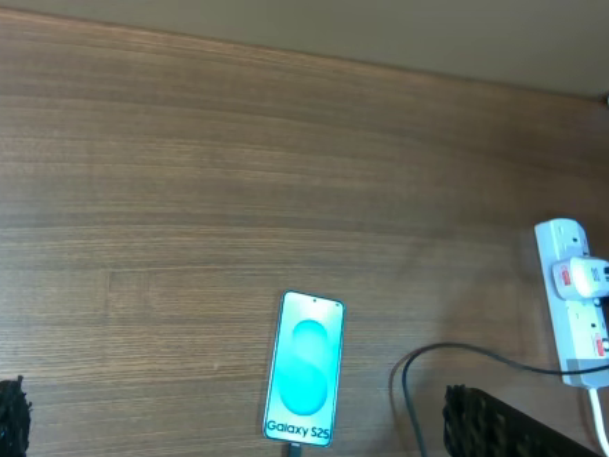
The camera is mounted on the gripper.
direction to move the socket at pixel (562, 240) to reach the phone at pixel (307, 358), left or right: left
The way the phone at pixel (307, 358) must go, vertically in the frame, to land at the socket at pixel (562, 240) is up.
